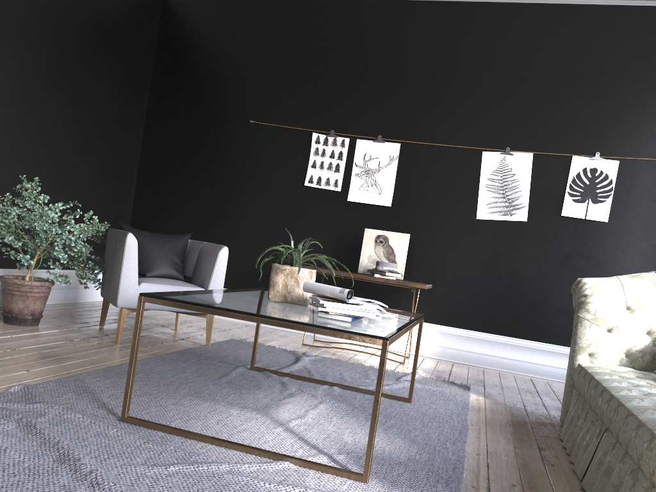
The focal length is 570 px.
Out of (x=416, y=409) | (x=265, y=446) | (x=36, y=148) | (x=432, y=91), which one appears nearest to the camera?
(x=265, y=446)

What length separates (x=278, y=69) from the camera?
240 inches

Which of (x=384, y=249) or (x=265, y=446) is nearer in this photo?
(x=265, y=446)

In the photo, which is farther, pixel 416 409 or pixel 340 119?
pixel 340 119

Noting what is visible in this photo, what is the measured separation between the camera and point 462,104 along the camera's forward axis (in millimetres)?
5583

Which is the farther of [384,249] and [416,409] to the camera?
[384,249]

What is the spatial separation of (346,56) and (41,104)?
2.96 m

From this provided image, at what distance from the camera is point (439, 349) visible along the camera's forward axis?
552cm

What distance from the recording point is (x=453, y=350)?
5.49 meters

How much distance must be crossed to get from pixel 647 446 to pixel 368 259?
369cm

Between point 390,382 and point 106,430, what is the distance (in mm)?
2187

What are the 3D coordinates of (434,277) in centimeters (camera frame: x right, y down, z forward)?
(105, 20, 559)

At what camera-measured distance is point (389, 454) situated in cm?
252

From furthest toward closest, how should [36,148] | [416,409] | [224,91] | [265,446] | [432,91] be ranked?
[224,91]
[432,91]
[36,148]
[416,409]
[265,446]

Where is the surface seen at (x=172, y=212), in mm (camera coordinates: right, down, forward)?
(-1741, -504, 6364)

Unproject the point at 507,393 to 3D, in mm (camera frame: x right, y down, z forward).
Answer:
(1370, 1038, 4345)

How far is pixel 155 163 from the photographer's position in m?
6.44

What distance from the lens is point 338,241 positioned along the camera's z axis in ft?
19.2

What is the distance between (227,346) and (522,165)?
3.22 meters

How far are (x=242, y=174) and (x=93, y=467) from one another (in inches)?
180

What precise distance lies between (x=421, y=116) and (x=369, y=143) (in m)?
0.58

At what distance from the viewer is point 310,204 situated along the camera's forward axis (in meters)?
5.95

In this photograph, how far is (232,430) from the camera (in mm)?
2535
